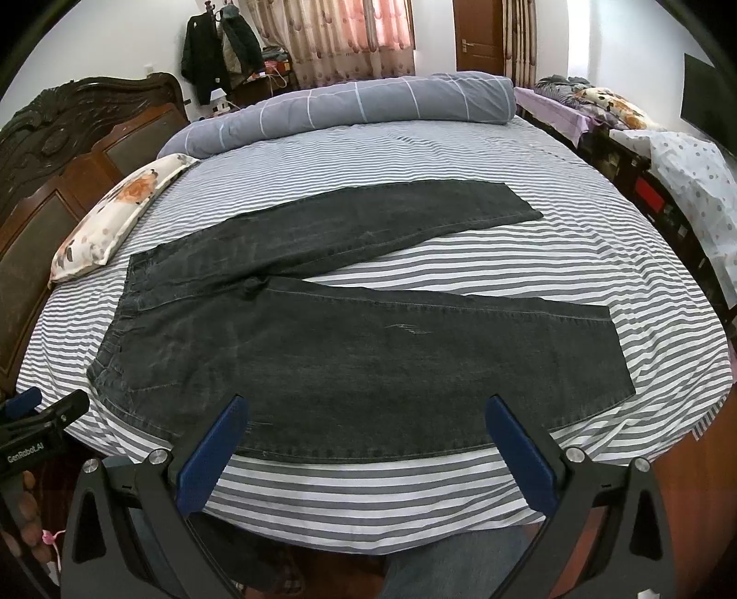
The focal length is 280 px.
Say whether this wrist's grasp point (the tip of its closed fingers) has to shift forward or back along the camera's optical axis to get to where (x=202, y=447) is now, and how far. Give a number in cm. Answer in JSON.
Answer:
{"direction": "back", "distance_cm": 5.7}

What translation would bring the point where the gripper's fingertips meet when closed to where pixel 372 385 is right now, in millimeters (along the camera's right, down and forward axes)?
(5, 40, 163)

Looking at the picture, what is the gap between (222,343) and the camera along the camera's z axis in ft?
1.100

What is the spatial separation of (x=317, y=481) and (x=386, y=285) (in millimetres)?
250

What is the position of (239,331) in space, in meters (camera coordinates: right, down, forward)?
(-0.166, 0.024, 0.345)

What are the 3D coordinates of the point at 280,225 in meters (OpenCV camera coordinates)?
(-0.157, -0.158, 0.482)

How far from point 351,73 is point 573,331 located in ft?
11.475

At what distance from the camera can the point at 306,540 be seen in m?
0.215

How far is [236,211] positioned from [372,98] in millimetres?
698

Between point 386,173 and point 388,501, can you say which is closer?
point 388,501

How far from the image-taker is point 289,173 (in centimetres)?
63.3

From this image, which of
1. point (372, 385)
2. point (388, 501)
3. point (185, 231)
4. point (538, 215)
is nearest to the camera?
point (388, 501)

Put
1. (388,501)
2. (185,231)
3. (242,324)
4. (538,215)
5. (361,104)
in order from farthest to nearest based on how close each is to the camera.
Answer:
(361,104), (185,231), (538,215), (242,324), (388,501)

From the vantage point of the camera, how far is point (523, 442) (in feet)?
0.251

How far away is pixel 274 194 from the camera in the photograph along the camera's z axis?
567 millimetres

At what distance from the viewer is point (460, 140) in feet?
2.326

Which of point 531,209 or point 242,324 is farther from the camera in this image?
point 531,209

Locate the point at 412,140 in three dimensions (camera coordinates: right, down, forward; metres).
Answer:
(0.133, -0.503, 0.713)

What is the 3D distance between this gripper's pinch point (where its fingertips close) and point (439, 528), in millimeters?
180

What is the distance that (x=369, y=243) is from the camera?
1.345ft

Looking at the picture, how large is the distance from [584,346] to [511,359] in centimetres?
11.4

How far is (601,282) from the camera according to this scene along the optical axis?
1.110 feet

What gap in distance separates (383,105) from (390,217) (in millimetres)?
705

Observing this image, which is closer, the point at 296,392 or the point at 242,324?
the point at 296,392

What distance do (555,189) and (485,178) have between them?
18.8 cm

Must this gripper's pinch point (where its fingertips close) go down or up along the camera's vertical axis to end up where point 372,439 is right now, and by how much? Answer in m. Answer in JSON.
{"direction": "down", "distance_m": 0.091}

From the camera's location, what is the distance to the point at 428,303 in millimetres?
345
